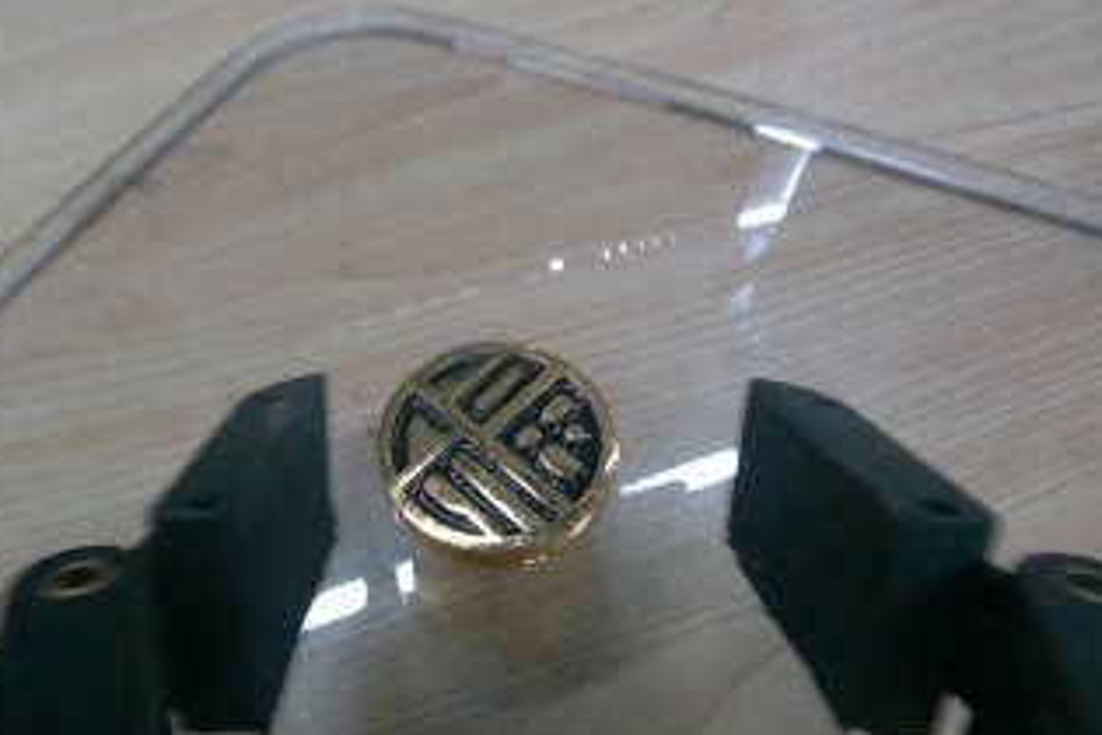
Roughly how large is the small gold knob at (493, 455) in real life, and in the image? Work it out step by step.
Actual size: about 3.2 cm
Opposite edges: (379, 455), (617, 455)
Size in pixels = 617 - 379 = 238 px
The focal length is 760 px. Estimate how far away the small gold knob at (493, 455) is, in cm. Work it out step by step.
Depth = focal length * actual size / size in pixels = 760 * 3.2 / 238 = 10.2 cm
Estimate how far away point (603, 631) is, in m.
0.12
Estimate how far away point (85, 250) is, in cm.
17.4
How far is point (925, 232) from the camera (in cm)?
16.5
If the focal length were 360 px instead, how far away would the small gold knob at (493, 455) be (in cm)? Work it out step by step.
Depth = focal length * actual size / size in pixels = 360 * 3.2 / 238 = 4.8 cm
